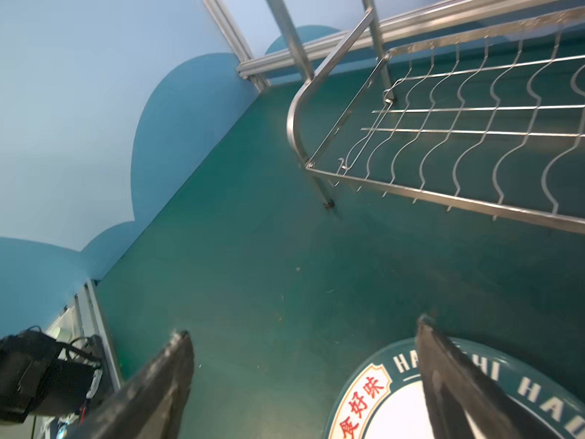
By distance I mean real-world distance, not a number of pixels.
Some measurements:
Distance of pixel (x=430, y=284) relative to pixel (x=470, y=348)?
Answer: 62 millimetres
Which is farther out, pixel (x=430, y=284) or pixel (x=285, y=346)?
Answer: pixel (x=285, y=346)
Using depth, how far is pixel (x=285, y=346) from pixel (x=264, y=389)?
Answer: 45 millimetres
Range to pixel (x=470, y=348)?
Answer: 204 millimetres
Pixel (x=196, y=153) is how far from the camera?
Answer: 723 millimetres
